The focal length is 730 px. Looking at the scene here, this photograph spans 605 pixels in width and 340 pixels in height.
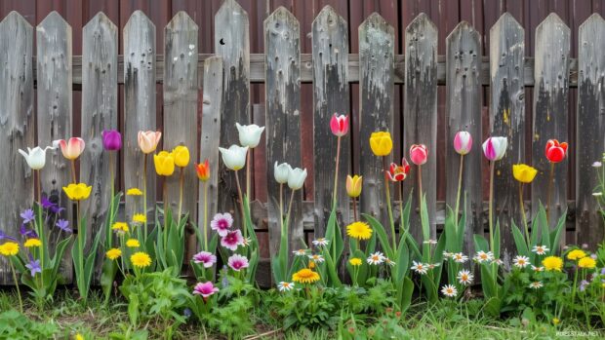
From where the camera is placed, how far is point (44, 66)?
12.2 feet

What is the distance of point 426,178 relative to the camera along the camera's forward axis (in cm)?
376

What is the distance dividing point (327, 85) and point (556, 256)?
1425mm

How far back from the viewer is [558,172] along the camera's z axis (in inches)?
151

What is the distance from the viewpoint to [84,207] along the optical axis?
3.68 meters

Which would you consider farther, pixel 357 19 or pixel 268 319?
pixel 357 19

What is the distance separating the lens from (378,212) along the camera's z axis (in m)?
3.72

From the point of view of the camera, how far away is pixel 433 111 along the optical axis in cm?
375

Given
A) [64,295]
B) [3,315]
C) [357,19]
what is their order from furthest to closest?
1. [357,19]
2. [64,295]
3. [3,315]

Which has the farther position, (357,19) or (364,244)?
(357,19)

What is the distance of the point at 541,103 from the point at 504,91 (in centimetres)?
21

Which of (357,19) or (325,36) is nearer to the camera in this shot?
(325,36)

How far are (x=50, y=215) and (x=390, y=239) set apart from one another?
173 centimetres

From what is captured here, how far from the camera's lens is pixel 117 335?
2.89 meters

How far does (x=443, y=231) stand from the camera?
3.57 m

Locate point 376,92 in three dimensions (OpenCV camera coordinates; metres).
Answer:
(0.37, -0.39, 3.70)

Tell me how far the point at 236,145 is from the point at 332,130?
0.48 metres

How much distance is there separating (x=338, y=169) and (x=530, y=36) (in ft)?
7.80

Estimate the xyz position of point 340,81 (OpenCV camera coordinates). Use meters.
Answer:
(0.19, -0.45, 3.71)

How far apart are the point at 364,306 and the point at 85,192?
54.6 inches

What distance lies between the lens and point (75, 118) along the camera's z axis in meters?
5.48

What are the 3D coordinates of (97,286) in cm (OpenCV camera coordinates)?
(-104, 59, 369)

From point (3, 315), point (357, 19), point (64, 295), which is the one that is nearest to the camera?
point (3, 315)
